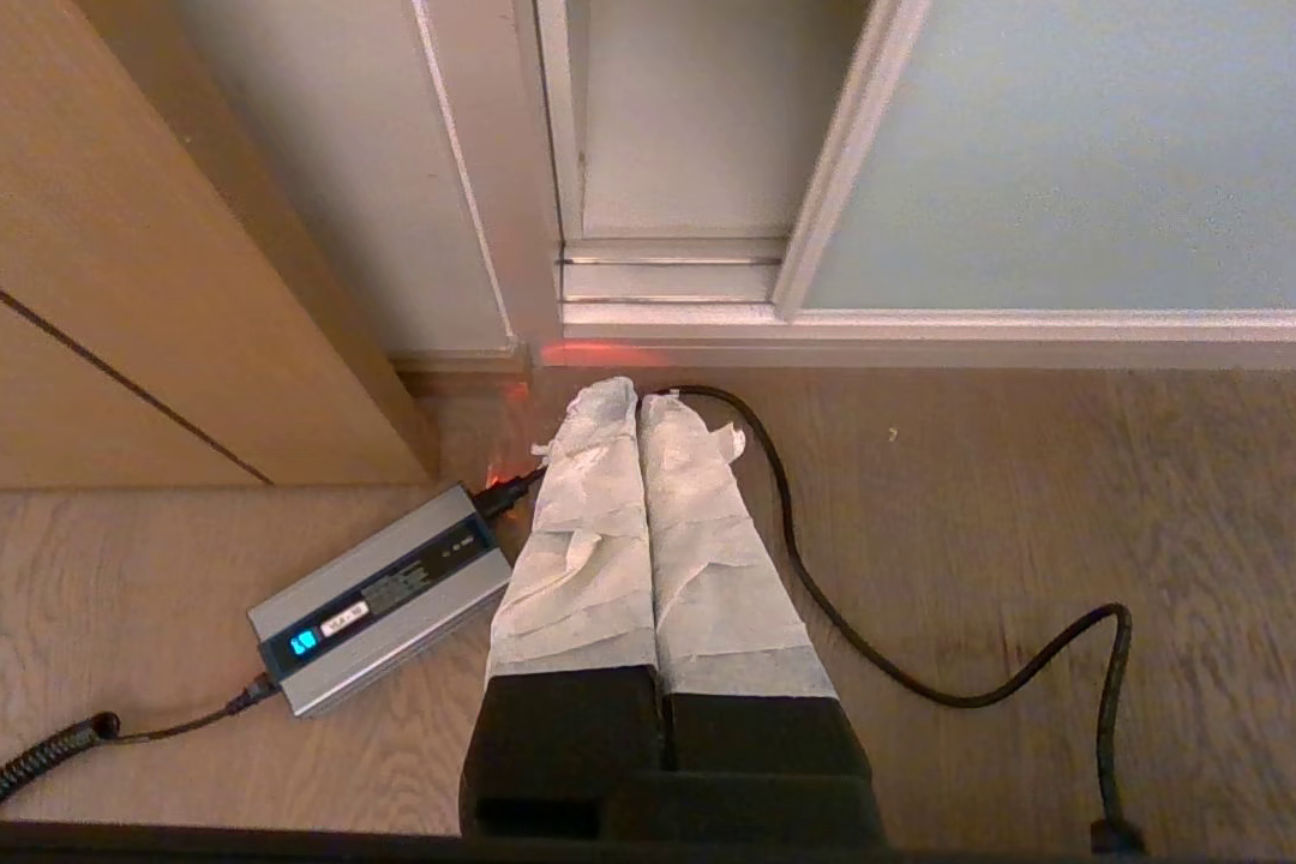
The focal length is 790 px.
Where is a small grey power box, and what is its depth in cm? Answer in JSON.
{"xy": [358, 616], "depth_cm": 66.9}
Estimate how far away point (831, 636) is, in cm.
68.5
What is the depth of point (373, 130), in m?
0.468
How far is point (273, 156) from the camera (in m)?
0.485
